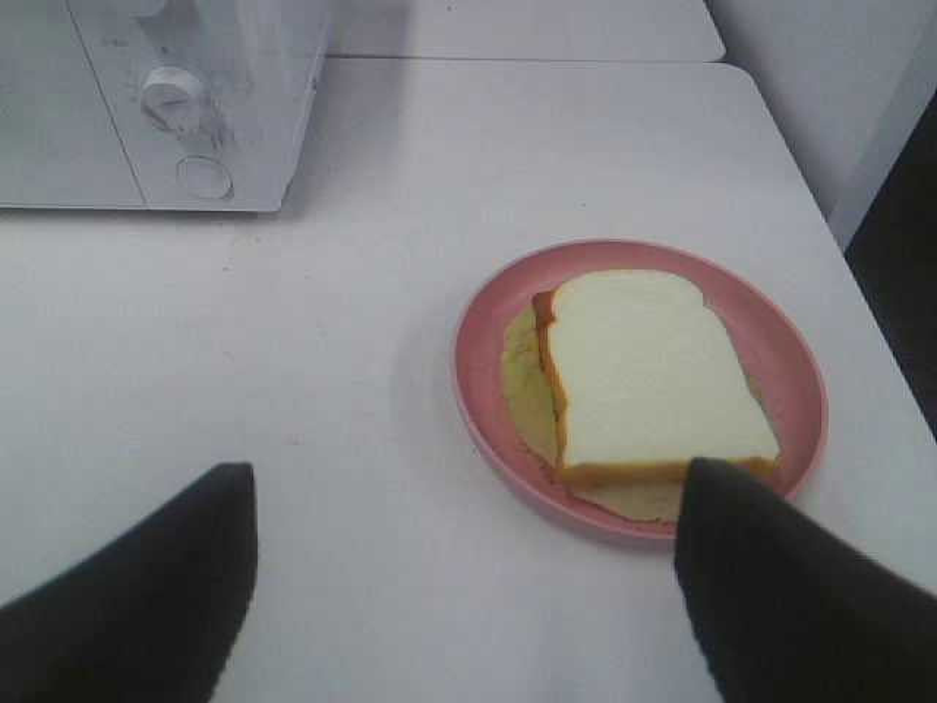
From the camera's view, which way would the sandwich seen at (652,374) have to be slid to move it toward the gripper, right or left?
left

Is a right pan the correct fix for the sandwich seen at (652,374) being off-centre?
yes

